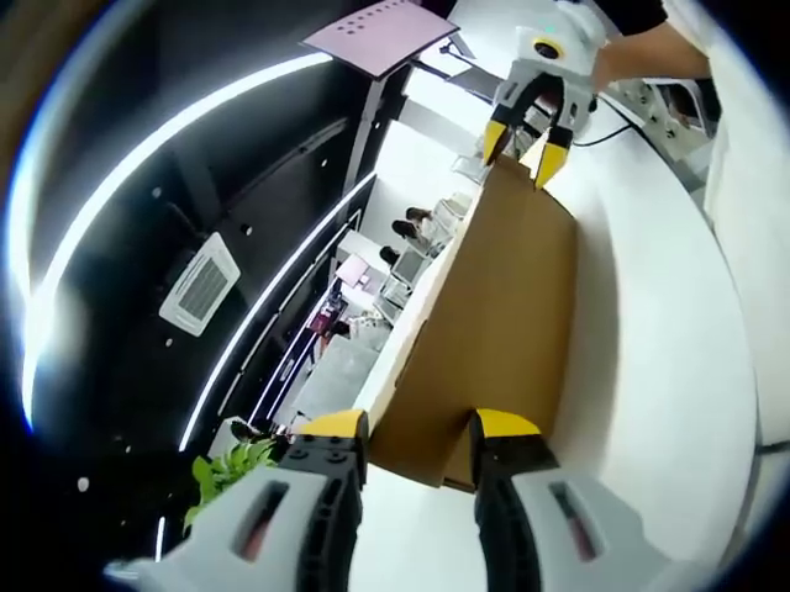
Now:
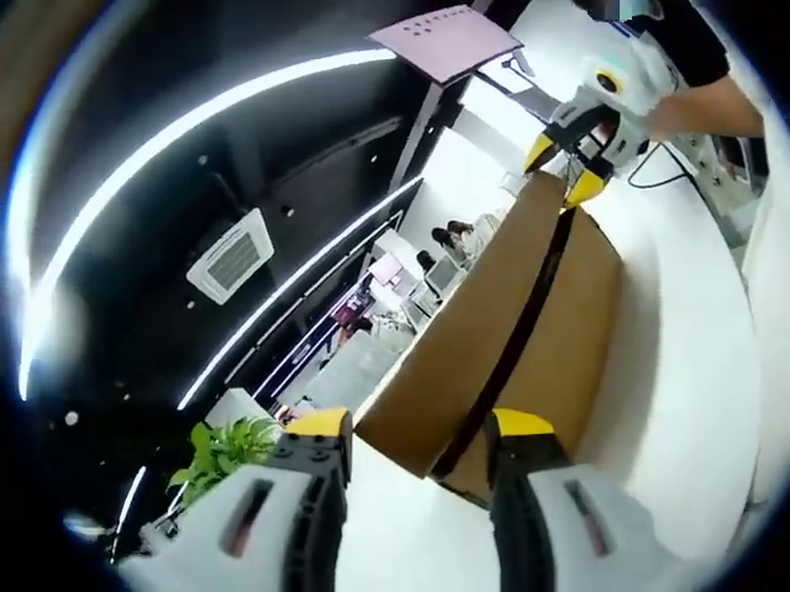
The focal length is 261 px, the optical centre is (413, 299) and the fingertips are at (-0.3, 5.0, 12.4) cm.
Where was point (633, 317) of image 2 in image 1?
[591, 278]
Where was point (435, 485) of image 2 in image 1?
[424, 486]
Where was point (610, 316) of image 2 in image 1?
[570, 283]
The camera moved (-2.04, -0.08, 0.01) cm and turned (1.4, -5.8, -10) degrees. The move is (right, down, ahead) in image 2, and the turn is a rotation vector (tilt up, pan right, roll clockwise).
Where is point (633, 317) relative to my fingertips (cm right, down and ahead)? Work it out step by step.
Match in image 1: (591, 278)
Lens distortion: too large to triangulate
Estimated depth ~ 17.5 cm
Right of the camera ~ 20.2 cm
Down from the camera ~ 1.6 cm
Offset = (right, down, depth) - fingertips = (20.2, 1.6, 17.5) - (-0.3, 5.0, 12.4) = (20.5, -3.4, 5.1) cm
Between the fingers? no
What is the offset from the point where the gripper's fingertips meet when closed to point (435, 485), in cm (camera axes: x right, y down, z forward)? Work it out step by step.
Match in image 1: (424, 486)
Lens distortion: too large to triangulate
Estimated depth ~ 24.7 cm
Right of the camera ~ 2.5 cm
Down from the camera ~ 21.6 cm
Offset = (right, down, depth) - fingertips = (2.5, 21.6, 24.7) - (-0.3, 5.0, 12.4) = (2.8, 16.6, 12.3) cm
Between the fingers? no
